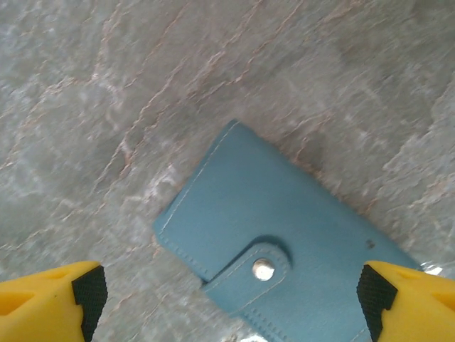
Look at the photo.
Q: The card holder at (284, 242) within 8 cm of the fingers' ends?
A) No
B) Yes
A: B) Yes
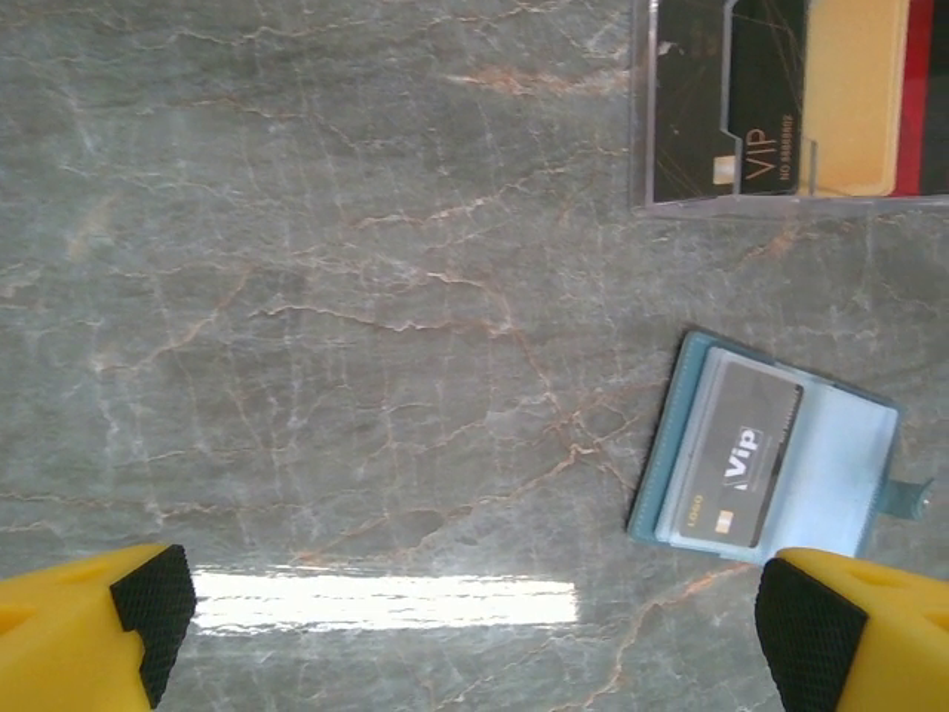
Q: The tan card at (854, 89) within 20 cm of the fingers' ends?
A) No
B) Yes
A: A) No
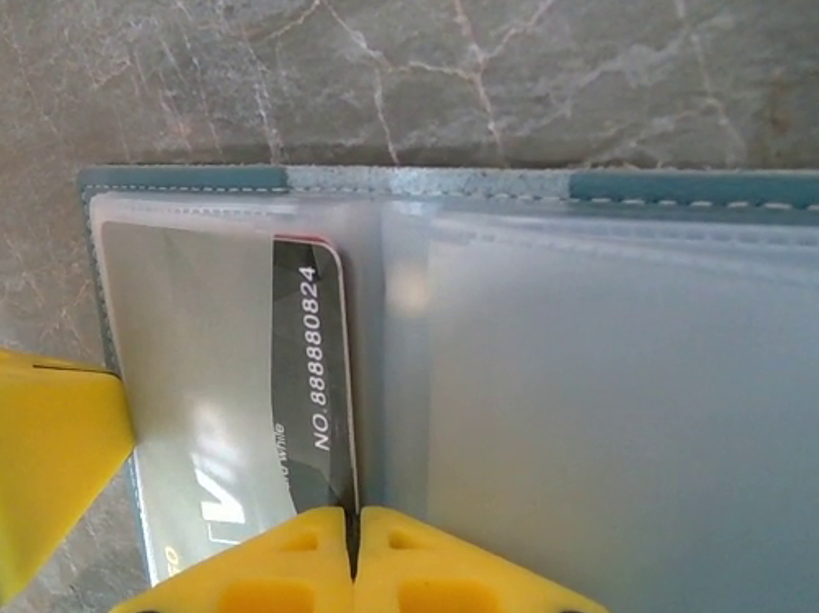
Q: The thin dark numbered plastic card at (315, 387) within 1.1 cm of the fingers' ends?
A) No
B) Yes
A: A) No
